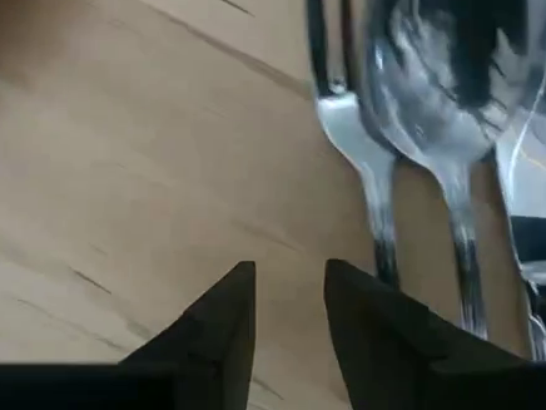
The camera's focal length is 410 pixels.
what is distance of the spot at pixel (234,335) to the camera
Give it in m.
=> 0.066 m
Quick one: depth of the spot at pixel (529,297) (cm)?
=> 11.3 cm
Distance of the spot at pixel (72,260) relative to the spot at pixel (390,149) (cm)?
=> 10.6 cm
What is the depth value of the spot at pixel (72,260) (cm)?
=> 13.2 cm
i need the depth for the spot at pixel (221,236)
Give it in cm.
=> 12.5 cm
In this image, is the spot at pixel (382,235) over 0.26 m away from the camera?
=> No
